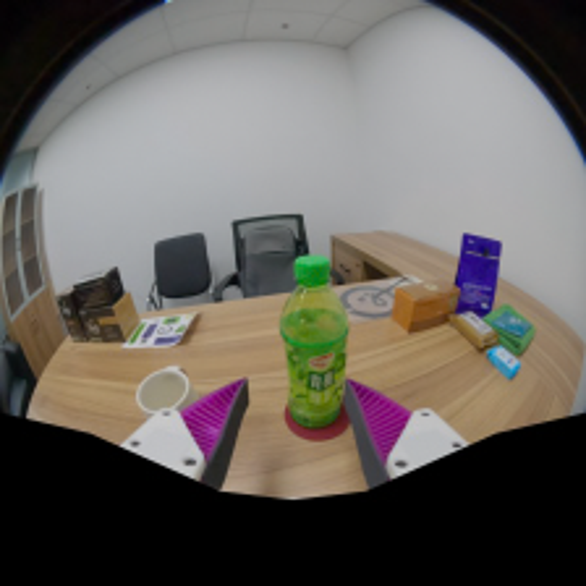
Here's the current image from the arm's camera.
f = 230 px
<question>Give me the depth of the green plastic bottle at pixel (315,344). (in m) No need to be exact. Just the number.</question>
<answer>0.18</answer>
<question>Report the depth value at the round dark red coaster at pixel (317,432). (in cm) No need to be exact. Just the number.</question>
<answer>24</answer>
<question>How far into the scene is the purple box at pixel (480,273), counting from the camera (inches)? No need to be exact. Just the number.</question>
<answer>16</answer>
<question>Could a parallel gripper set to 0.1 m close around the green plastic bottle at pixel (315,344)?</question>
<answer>Yes.</answer>
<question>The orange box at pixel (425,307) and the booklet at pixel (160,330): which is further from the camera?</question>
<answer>booklet</answer>
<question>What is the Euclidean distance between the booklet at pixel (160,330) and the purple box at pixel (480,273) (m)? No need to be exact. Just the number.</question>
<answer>0.77</answer>
